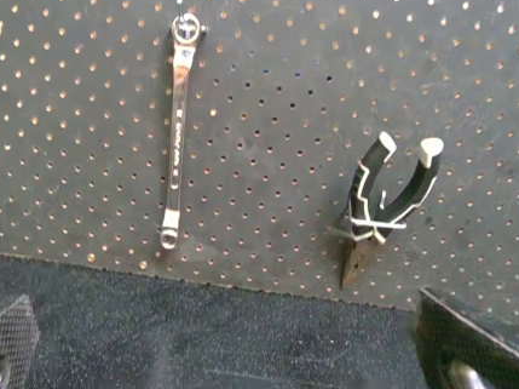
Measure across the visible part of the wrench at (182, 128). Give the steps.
Physical size ≈ 19.1 cm
Edge pixels: (178, 230), (188, 13)
Size in pixels = √((188 − 178)² + (230 − 13)²) = 217 px
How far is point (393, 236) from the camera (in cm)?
35.7
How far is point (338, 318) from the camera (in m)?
0.363
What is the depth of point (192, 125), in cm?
33.9
